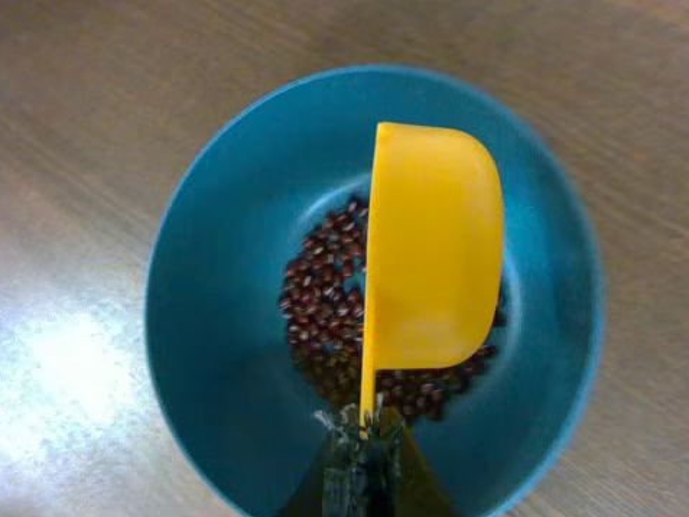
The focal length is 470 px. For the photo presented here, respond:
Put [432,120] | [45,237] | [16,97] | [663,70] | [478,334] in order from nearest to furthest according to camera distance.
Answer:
[478,334] → [432,120] → [663,70] → [45,237] → [16,97]

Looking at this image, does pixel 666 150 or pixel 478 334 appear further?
pixel 666 150

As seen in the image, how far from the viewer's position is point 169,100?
34.4 centimetres

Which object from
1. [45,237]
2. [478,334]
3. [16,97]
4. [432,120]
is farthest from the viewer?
[16,97]

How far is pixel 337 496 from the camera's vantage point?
60mm

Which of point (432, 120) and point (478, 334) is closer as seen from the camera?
point (478, 334)

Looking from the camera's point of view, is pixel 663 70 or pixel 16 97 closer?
pixel 663 70

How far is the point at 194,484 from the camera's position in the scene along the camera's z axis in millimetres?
293

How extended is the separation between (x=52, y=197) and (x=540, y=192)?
36.6cm

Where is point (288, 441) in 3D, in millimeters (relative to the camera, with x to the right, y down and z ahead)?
(-24, 79, 205)

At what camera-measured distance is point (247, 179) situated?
212mm

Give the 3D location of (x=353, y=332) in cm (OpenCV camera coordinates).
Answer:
(0.4, 3.5, 22.3)

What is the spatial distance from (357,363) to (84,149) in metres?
0.286

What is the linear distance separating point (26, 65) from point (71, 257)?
182 millimetres

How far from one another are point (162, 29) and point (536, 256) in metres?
0.325

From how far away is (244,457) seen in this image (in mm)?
188

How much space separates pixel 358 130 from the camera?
0.200 metres

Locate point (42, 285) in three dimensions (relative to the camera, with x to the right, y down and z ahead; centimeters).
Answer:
(-22.6, 2.0, 36.5)

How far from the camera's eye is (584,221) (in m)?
0.135

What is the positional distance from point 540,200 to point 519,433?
0.082 m

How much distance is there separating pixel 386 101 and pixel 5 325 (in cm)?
35.5

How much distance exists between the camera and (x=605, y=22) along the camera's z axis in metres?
0.239

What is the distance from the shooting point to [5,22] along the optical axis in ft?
1.407
